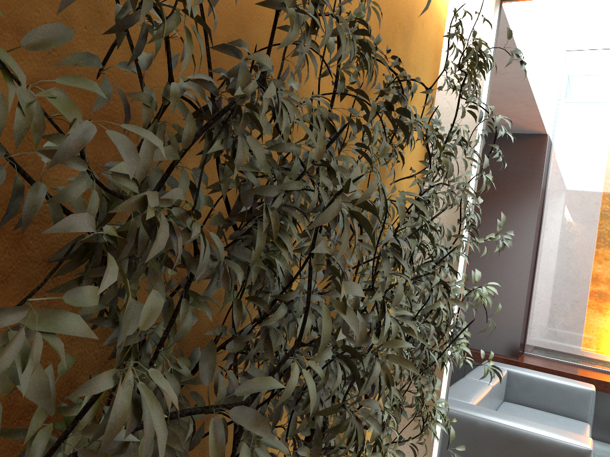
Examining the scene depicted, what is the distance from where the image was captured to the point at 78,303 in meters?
0.54

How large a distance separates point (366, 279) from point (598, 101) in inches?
200

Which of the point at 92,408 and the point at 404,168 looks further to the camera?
the point at 404,168

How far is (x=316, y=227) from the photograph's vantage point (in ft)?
2.82

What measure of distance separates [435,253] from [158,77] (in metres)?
1.47

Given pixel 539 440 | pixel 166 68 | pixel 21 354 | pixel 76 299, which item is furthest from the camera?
pixel 539 440

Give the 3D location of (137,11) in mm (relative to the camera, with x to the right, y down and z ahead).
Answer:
(-270, -350, 852)

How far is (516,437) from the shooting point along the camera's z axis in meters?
2.99

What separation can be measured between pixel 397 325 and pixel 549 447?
2272mm

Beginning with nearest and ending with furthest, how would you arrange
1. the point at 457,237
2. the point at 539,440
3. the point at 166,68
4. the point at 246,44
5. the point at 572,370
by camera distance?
the point at 246,44, the point at 166,68, the point at 457,237, the point at 539,440, the point at 572,370

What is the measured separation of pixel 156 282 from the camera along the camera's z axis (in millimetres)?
932

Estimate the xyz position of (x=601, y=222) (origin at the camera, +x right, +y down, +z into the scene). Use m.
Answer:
(3.20, -0.07, 5.69)

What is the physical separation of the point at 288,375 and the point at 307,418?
143 mm

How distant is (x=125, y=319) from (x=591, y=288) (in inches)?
239

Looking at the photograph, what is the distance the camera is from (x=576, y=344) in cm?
570

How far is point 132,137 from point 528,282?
5.25 meters

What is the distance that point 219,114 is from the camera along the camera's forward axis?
94cm

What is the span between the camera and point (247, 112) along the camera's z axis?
0.95 m

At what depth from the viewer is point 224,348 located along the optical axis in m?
1.21

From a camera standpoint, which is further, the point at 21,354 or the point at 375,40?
the point at 375,40

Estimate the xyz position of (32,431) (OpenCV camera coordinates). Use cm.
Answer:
(-38, 29, 75)

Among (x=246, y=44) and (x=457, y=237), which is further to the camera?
(x=457, y=237)

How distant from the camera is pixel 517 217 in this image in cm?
565
